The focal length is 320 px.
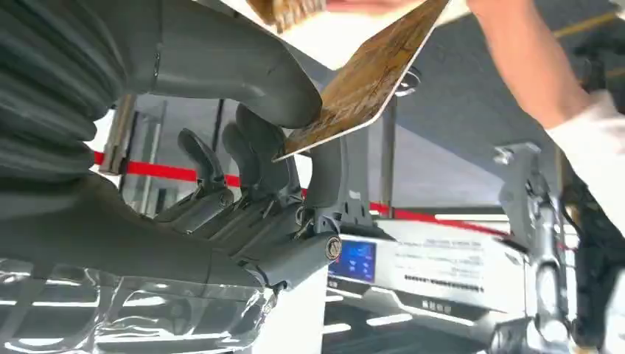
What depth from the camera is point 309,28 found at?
48.9 cm

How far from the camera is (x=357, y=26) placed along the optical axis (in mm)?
476

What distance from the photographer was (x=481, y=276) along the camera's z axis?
6.665 meters

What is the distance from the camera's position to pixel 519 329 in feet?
15.265
